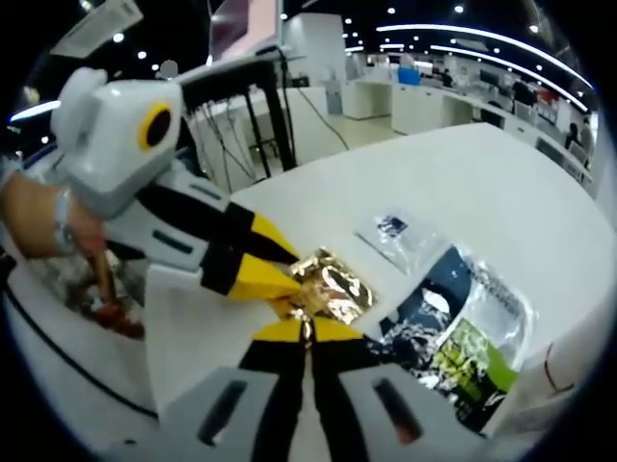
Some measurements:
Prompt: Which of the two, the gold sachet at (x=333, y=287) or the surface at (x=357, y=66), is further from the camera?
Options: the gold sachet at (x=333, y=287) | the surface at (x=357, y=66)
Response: the surface at (x=357, y=66)

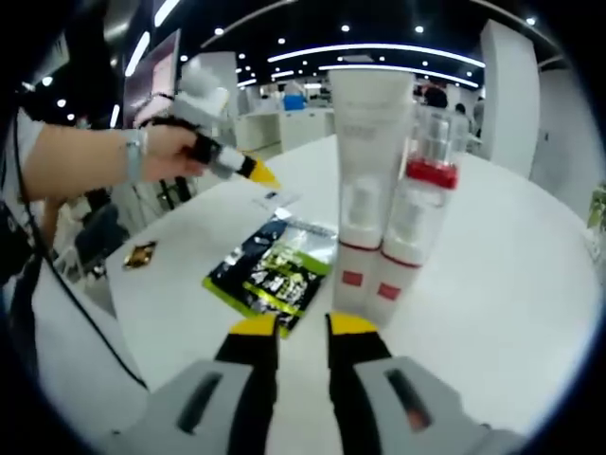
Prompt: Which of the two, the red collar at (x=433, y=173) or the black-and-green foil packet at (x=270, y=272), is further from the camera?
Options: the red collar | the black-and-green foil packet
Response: the black-and-green foil packet

